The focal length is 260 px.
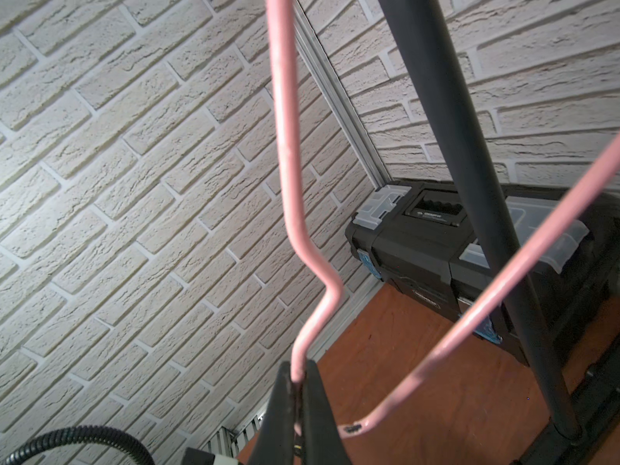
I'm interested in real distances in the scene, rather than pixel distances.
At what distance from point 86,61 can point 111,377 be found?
57.7 cm

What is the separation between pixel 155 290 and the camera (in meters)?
0.547

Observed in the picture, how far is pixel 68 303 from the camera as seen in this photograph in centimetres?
48.3

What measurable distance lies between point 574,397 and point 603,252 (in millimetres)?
180

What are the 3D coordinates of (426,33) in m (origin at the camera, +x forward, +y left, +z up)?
(0.126, -0.056, 0.089)

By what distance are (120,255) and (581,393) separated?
0.750m

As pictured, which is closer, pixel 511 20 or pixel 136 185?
pixel 511 20

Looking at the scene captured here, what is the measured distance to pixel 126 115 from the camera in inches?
18.15

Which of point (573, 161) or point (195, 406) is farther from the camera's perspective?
point (195, 406)

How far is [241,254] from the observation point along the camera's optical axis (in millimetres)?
613

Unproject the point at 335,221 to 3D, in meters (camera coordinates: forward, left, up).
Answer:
(0.714, -0.067, 0.028)

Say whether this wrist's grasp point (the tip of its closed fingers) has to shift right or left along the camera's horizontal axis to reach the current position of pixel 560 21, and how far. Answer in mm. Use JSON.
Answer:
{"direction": "right", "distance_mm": 271}

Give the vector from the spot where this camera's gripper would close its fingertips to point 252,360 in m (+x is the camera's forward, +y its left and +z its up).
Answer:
(0.593, 0.152, -0.266)

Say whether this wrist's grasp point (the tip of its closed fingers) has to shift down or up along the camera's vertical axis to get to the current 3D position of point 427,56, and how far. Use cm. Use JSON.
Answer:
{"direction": "up", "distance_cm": 13.1}

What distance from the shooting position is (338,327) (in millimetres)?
729

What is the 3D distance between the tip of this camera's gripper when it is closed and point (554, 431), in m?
0.425

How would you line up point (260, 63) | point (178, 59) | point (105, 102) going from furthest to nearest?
1. point (260, 63)
2. point (178, 59)
3. point (105, 102)

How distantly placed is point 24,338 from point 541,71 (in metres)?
0.908

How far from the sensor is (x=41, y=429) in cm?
51.2

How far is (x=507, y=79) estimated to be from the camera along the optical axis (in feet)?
1.183

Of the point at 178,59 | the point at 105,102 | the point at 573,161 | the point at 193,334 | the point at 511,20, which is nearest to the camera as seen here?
the point at 511,20

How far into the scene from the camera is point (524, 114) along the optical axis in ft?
1.233

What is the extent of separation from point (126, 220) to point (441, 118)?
1.826ft

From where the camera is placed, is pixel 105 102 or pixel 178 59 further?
pixel 178 59

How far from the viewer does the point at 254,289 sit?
2.127 ft

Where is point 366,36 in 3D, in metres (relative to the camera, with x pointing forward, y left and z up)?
(0.480, -0.103, 0.337)

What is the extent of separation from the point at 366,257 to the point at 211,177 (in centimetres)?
38.5
